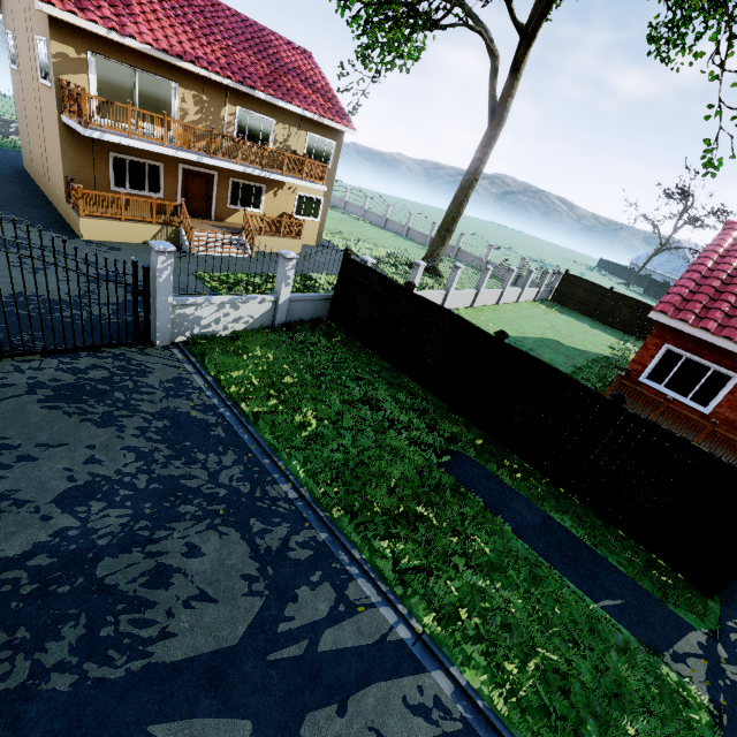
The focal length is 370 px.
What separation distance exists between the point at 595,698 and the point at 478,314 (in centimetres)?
1663

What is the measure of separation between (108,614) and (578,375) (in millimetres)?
16730

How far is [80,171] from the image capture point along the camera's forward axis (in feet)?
46.8

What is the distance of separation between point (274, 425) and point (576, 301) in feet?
90.6

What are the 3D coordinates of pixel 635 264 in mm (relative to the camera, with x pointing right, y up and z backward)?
(54122, 21158, -74812)

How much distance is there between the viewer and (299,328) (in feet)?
40.2

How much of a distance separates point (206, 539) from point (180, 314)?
19.8 feet

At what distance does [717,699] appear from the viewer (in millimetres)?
5363

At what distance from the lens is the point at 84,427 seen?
646cm

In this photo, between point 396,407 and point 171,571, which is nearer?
point 171,571

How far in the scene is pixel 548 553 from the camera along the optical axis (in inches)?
269

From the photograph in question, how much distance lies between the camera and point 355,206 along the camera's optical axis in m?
41.7

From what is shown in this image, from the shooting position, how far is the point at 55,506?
17.0ft

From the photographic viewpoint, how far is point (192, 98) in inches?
609

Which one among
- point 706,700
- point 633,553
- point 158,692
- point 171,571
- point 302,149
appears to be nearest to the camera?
point 158,692

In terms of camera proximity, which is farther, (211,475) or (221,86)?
(221,86)

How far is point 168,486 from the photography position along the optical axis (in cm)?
595

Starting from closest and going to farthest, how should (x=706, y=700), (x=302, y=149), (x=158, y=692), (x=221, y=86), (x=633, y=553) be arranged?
(x=158, y=692)
(x=706, y=700)
(x=633, y=553)
(x=221, y=86)
(x=302, y=149)

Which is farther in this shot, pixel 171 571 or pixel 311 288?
pixel 311 288

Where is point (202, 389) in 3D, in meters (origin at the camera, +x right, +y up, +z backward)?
(-3.74, -0.48, -8.28)

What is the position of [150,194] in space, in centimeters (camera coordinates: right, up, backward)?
(-958, 766, -1617)

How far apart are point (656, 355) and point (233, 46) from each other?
2147cm

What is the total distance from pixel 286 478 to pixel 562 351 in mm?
15887
